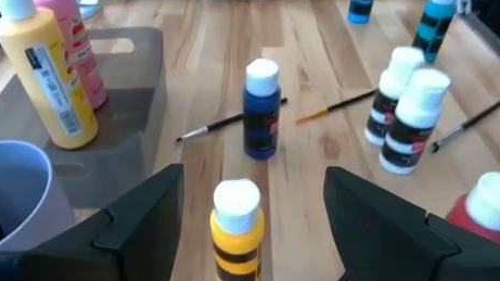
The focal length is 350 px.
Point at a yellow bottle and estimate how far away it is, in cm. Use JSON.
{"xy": [25, 27], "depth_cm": 28.5}
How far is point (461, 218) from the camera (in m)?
0.21
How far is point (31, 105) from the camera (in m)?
0.37
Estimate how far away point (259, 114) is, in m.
0.31
